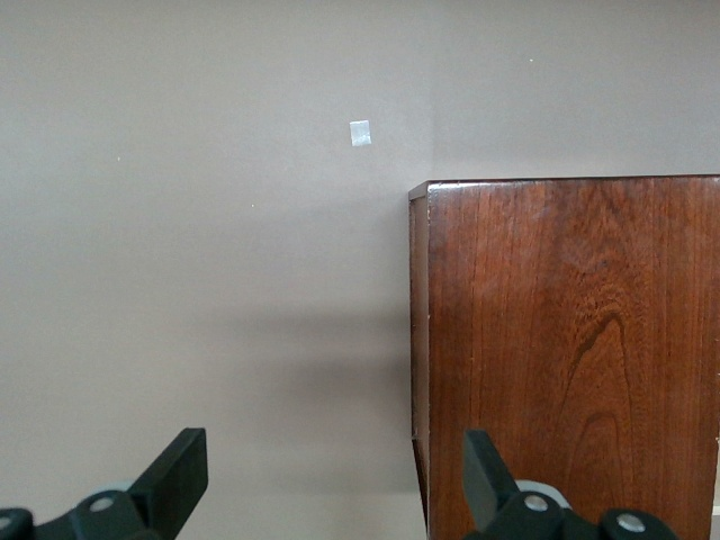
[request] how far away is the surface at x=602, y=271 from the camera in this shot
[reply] 36.4 cm
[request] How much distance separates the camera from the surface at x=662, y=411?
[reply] 38.0 cm
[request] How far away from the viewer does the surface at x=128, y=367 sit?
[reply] 60.4 cm
